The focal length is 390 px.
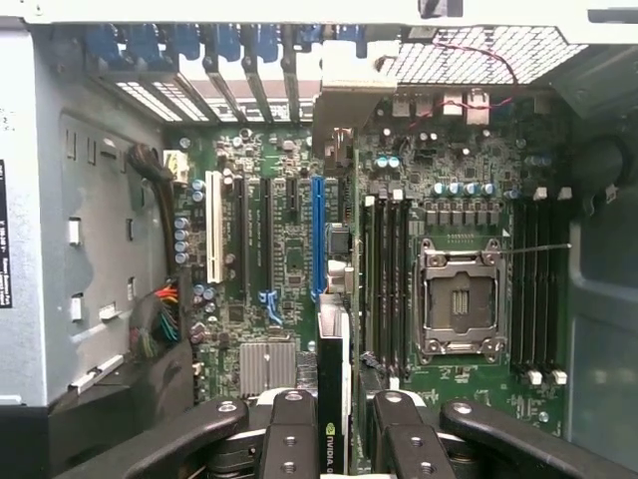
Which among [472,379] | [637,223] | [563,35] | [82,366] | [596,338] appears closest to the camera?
[563,35]

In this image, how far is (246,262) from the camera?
31.2 cm

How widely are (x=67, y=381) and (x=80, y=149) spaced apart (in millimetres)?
116

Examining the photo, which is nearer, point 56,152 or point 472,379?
point 56,152

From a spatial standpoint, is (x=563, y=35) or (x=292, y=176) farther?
(x=292, y=176)

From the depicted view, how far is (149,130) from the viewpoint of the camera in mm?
284

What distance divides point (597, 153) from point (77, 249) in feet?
1.139

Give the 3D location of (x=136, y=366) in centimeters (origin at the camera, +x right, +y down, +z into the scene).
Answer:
(-10.8, 7.3, 23.1)

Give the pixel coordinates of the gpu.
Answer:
[334,338]

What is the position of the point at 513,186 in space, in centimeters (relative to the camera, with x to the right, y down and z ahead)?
(15.9, -4.7, 31.8)

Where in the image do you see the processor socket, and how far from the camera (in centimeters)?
(460, 299), 31.9 centimeters

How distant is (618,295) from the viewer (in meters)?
0.272

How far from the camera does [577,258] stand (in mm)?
316

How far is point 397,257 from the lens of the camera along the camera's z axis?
1.039 feet

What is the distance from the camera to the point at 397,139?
31.3 cm

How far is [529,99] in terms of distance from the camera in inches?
11.76

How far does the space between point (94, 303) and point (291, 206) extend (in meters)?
0.152

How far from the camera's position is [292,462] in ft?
0.246

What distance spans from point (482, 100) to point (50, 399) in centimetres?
31.8
